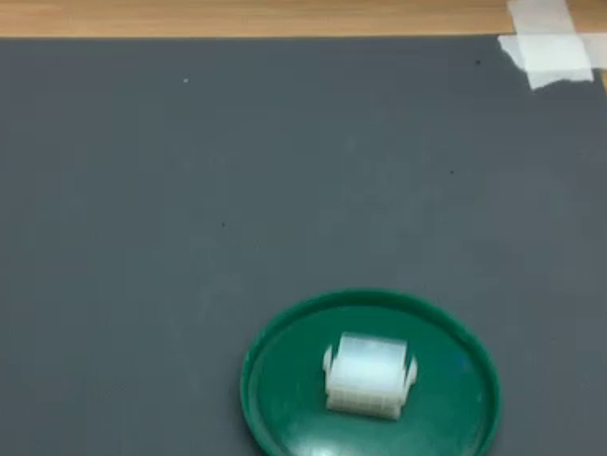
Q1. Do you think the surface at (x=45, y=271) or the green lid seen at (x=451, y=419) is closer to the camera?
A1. the green lid seen at (x=451, y=419)

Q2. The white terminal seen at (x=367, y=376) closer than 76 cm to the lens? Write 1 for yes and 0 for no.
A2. 1

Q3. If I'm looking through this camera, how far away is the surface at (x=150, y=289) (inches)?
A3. 14.9 in

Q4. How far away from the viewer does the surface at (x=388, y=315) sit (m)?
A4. 0.353 m

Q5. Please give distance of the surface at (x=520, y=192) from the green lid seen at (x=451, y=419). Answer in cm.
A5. 12.3 cm

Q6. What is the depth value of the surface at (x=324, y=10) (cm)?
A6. 49.9 cm

